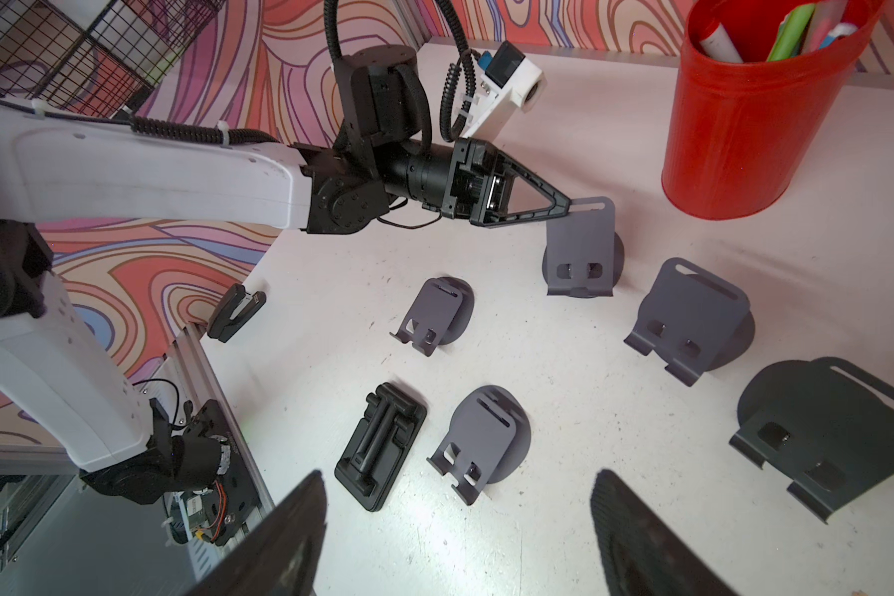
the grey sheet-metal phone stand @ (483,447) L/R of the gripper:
right
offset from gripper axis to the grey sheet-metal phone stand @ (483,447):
right: 19 mm; down: 177 mm
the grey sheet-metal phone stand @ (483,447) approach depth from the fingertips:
168 mm
